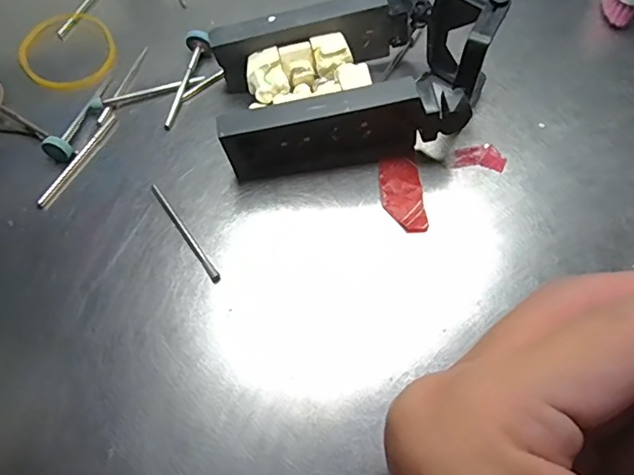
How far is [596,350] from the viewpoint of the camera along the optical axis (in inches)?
3.54

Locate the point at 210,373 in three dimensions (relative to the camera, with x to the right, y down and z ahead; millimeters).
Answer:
(-68, 86, 334)

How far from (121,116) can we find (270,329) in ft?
0.700

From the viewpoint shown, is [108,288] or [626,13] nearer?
[626,13]

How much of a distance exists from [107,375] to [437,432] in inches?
9.99

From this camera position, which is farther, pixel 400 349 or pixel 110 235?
pixel 400 349

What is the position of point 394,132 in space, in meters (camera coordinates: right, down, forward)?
(0.026, -0.035, 0.173)

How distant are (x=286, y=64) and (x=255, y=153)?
0.122 feet

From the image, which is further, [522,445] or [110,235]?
[110,235]

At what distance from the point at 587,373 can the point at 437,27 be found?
141mm

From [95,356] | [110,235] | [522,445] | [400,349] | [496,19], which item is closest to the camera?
[522,445]

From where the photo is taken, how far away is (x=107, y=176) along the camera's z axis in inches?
13.10

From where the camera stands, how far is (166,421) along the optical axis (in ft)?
0.995

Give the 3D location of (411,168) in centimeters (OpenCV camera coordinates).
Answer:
(3.3, -2.4, 18.2)

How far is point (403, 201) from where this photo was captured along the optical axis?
6.93 inches

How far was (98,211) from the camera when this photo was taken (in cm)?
32.6

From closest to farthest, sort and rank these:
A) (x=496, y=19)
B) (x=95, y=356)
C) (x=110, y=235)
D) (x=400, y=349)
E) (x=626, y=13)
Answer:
1. (x=496, y=19)
2. (x=626, y=13)
3. (x=95, y=356)
4. (x=110, y=235)
5. (x=400, y=349)

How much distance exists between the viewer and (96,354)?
0.970ft

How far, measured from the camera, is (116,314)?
31.4 cm

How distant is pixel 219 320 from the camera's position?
355 mm

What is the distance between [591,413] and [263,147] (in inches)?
4.71

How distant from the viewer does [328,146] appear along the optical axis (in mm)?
176

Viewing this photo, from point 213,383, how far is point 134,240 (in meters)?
0.104
